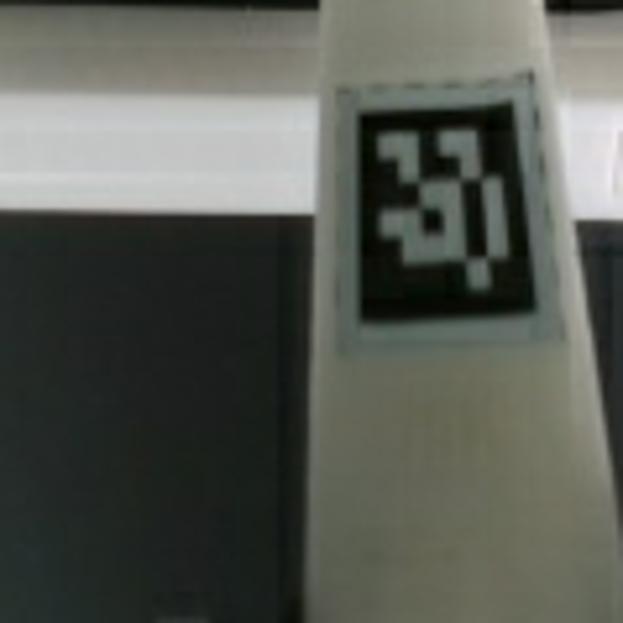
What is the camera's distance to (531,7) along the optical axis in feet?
0.320

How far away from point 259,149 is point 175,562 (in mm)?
128

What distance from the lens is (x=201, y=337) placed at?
0.281 meters

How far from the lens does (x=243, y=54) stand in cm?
22.8

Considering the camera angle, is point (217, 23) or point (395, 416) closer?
point (395, 416)

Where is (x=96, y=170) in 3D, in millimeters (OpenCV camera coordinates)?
(-57, -21, 228)

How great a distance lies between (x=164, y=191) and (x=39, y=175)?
1.30 inches

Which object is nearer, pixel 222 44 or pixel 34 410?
pixel 222 44

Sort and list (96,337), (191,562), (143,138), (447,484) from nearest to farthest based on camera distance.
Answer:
(447,484)
(143,138)
(96,337)
(191,562)

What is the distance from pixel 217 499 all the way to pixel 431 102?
22.3 cm

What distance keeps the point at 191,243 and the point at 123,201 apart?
0.135 feet

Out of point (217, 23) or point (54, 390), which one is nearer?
point (217, 23)

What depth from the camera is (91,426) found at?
0.299 meters

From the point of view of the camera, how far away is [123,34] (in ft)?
0.775

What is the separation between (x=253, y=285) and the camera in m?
0.272

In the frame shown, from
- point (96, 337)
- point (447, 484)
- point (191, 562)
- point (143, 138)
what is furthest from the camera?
point (191, 562)

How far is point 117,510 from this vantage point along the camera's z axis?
311 millimetres

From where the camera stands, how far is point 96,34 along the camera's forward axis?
23.7cm

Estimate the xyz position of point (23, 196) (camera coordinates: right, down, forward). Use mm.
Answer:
(-77, -18, 233)

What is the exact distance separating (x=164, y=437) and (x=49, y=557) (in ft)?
0.189

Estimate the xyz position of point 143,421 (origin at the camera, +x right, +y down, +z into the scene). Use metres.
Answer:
(-0.057, 0.021, 0.296)

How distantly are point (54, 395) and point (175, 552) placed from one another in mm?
54

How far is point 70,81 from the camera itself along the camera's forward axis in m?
0.227
